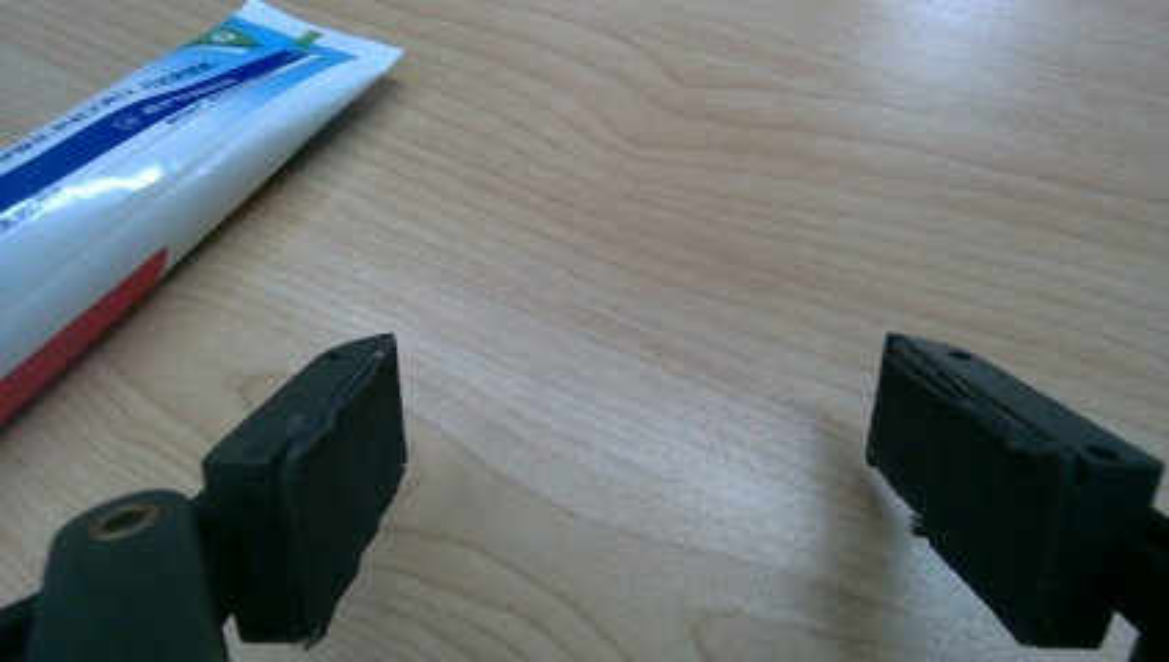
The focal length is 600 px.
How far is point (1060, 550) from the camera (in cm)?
6.0
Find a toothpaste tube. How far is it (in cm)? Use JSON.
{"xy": [130, 172], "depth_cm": 12.5}
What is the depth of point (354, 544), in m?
0.07
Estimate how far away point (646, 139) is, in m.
0.15
